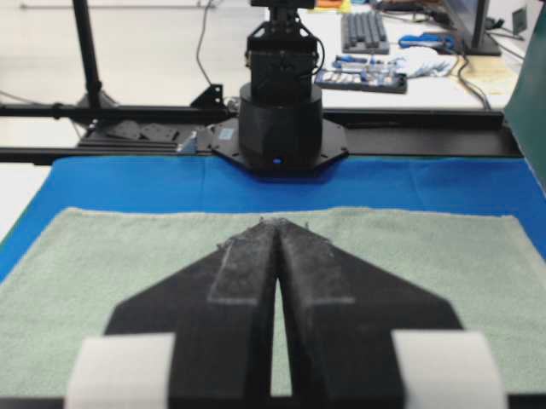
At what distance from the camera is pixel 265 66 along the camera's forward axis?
598mm

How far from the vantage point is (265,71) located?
0.602m

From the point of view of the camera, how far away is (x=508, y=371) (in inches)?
16.04

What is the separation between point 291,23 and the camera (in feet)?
1.914

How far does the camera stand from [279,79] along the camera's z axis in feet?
1.989

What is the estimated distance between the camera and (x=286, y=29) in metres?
0.585

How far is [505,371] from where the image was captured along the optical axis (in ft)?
1.340

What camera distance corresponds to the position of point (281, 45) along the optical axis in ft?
1.931
